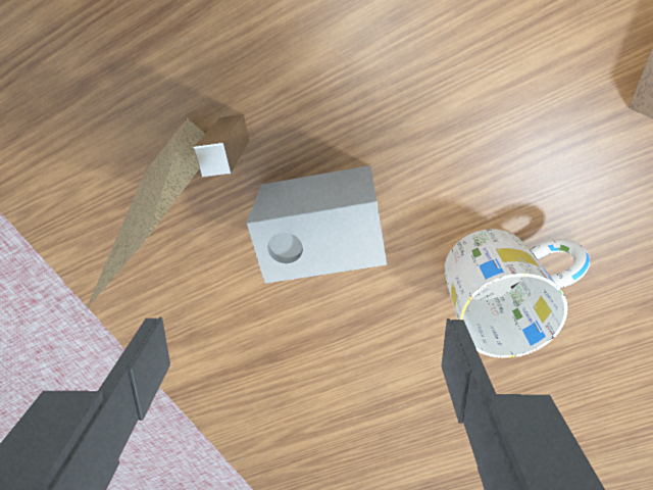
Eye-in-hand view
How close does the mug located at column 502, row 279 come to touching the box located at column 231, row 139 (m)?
0.18 meters

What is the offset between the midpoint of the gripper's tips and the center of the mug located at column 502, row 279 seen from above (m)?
0.17 meters

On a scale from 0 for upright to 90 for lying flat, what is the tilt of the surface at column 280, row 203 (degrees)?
0°

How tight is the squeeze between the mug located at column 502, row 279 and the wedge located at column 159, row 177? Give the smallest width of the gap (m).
0.20 meters

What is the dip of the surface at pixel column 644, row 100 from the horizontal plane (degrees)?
90°

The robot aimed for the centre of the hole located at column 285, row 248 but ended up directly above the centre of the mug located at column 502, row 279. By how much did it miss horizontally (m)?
0.17 meters

